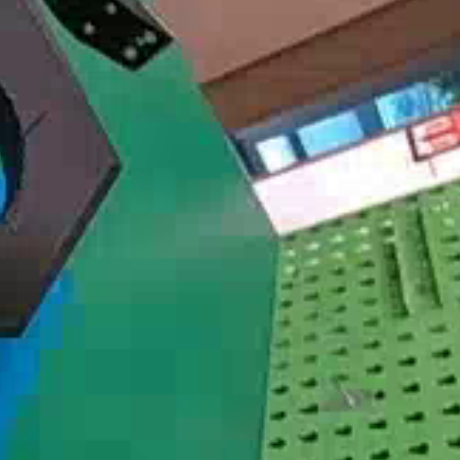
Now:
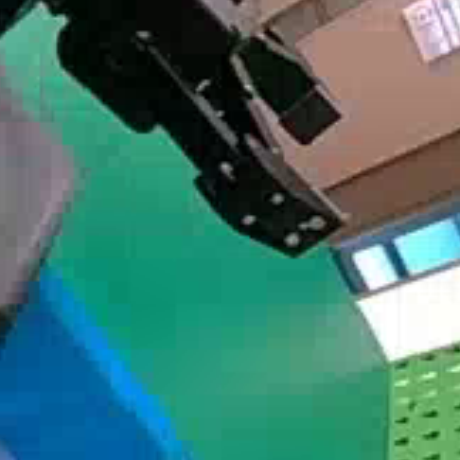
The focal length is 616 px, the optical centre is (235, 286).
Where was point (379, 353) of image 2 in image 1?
[268, 225]
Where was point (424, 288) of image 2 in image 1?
[317, 169]
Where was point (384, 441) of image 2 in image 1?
[271, 303]
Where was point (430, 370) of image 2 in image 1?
[314, 241]
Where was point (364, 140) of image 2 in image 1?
[266, 24]
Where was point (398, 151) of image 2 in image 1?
[300, 37]
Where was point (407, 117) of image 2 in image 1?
[309, 1]
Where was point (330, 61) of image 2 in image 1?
out of view
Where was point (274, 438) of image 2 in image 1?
[162, 291]
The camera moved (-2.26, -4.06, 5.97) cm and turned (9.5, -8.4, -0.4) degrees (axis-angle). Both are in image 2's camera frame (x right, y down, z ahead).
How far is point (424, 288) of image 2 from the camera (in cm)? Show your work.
Match in image 1: (317, 169)
Lens distortion: small
Without the rotation = (317, 169) rotated by (-9.5, 8.4, 0.4) degrees = (410, 272)
Shift in y = 272 − 288 = -16 px
Pixels from centre = 272 − 286 = -14 px
Depth = (focal length × move down − pixels from centre × move ahead) ÷ shift = (616 × (-4.06) − (-14) × 5.97) ÷ (-16) = (-2500.96 − (-83.58)) ÷ (-16) = -2417.38 ÷ (-16) = 151.1 cm
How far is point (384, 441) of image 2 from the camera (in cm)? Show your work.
Match in image 1: (271, 303)
Lens distortion: small
Without the rotation = (271, 303) rotated by (-9.5, 8.4, 0.4) degrees = (364, 409)
Shift in y = 409 − 441 = -32 px
Pixels from centre = 409 − 286 = 123 px
Depth = (focal length × move down − pixels from centre × move ahead) ÷ shift = (616 × (-4.06) − 123 × 5.97) ÷ (-32) = (-2500.96 − 734.31) ÷ (-32) = -3235.27 ÷ (-32) = 101.1 cm
